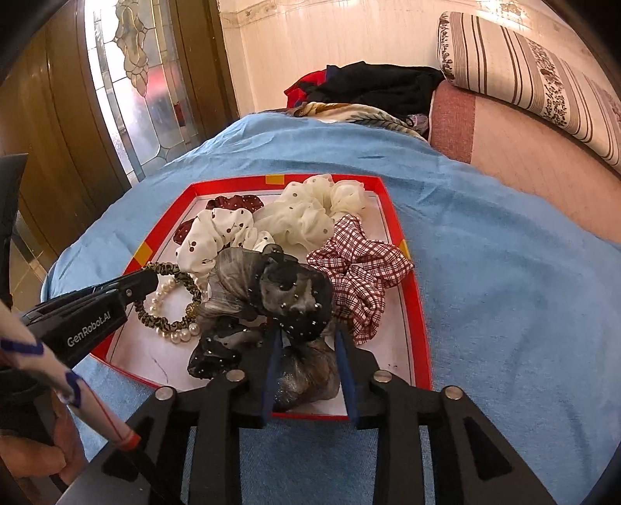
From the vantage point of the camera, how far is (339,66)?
0.62 m

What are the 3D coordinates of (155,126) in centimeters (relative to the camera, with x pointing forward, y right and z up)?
(64.8, -57.5, 53.9)

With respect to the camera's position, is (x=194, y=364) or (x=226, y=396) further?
(x=194, y=364)

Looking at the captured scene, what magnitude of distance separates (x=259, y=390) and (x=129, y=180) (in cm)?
93.7

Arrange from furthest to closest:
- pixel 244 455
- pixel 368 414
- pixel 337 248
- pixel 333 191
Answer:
1. pixel 333 191
2. pixel 337 248
3. pixel 244 455
4. pixel 368 414

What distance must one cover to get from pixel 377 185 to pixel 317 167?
11.7 cm

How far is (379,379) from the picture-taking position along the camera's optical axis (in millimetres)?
74

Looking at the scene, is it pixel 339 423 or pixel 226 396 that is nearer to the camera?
pixel 226 396

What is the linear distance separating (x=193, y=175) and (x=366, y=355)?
1.486 ft

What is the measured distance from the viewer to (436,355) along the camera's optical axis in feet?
0.49

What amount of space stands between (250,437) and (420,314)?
137 mm

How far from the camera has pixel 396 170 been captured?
1.125 ft

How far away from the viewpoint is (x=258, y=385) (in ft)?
0.25

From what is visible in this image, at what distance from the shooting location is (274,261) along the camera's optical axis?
0.433 ft

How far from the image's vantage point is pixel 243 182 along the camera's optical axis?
0.30 m

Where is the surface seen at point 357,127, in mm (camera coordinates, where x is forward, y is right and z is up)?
(448, 111, 309)

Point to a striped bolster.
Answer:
(536, 82)

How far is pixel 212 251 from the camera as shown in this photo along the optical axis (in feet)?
0.57
